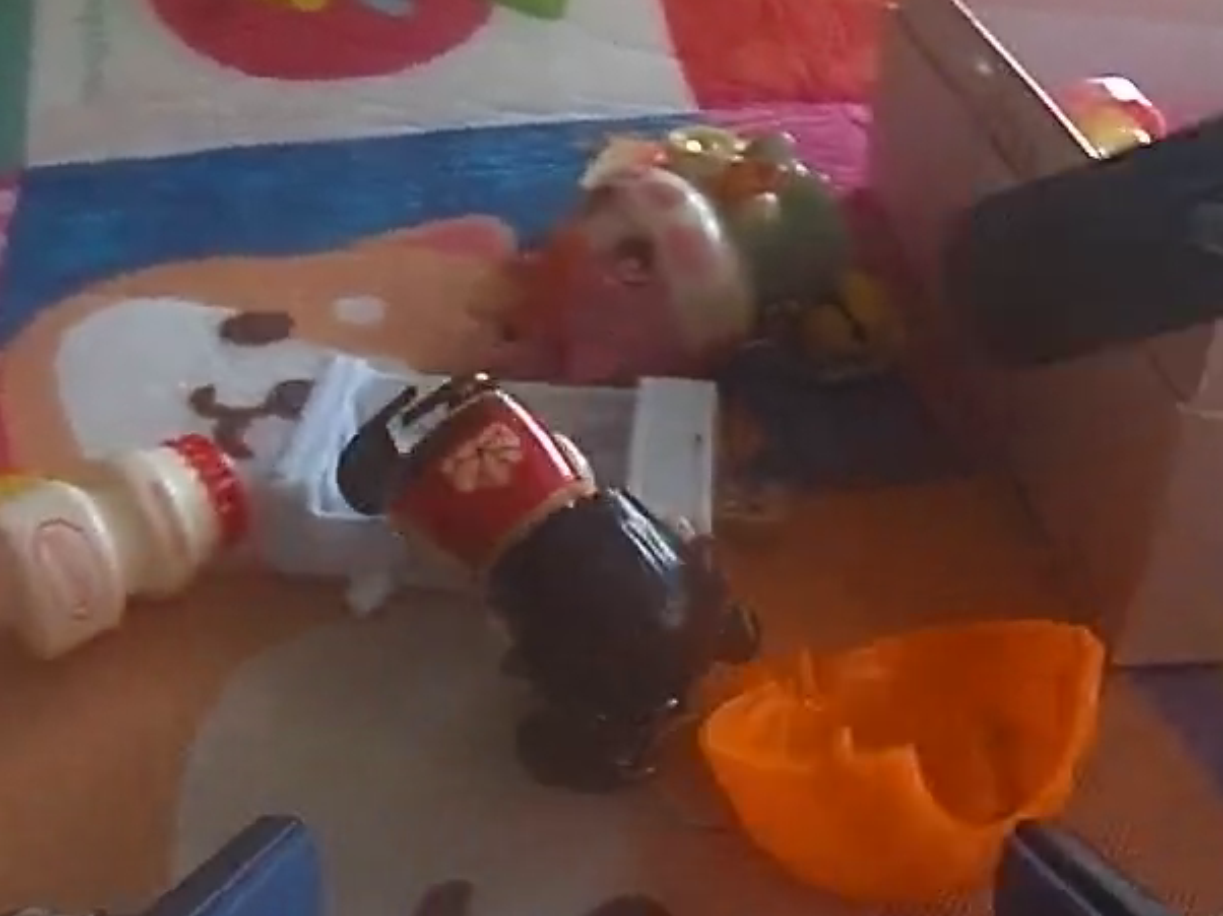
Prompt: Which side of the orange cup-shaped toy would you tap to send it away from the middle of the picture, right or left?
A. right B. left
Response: B

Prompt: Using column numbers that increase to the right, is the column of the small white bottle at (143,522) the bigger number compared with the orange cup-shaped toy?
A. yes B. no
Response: B

